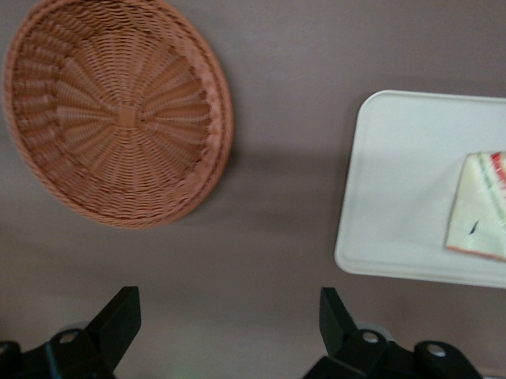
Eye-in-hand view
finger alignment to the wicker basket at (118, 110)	left by 7 inches / up by 5 inches
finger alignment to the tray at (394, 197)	right by 8 inches / up by 0 inches
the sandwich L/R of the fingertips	right
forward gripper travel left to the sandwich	10 inches
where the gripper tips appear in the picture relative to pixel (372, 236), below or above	below
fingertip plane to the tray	11 inches
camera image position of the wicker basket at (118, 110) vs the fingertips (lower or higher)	higher
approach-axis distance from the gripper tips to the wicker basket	11 inches
